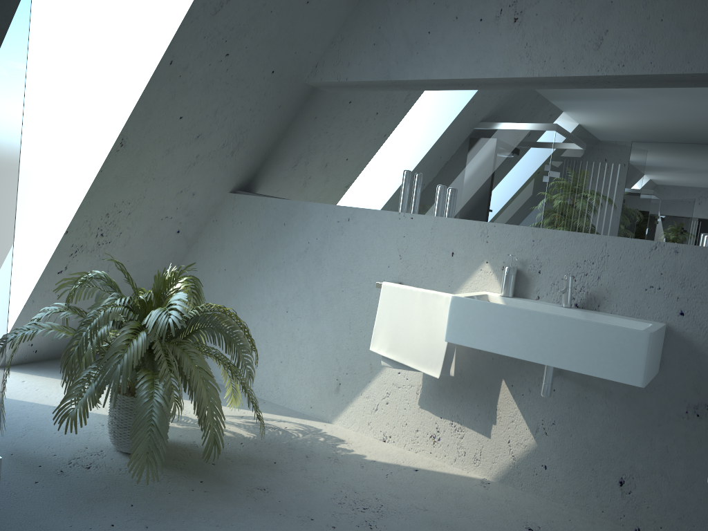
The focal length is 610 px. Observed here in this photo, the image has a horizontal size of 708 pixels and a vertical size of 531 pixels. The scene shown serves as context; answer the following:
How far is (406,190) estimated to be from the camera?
128 inches

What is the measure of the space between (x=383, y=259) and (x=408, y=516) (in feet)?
4.32

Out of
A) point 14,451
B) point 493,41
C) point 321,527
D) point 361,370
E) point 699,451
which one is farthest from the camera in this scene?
point 361,370

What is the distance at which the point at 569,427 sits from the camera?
2748 millimetres

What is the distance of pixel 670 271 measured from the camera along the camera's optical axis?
2.52 meters

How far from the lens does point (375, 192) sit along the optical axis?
3445 mm

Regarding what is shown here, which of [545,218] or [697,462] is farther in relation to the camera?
[545,218]

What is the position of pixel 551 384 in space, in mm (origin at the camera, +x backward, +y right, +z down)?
(-2620, 843, 510)

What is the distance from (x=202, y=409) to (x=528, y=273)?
5.15 feet

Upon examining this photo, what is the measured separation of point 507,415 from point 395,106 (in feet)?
5.67

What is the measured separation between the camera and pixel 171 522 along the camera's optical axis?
2.23 m

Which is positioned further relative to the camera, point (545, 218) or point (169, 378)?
point (545, 218)

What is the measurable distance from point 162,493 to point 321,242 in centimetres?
160

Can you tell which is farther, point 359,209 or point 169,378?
point 359,209

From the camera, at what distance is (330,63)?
11.4 feet

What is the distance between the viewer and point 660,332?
7.83 ft

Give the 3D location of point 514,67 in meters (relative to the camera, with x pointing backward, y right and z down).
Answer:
(-2.88, 0.75, -0.93)

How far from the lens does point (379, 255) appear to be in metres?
3.29

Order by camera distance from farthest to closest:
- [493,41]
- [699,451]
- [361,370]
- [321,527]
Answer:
[361,370], [493,41], [699,451], [321,527]

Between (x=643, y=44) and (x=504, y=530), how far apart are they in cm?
209

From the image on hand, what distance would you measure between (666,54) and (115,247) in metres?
3.01

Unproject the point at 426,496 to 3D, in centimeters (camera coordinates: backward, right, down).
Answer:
(-269, 32, 101)

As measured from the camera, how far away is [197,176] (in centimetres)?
361
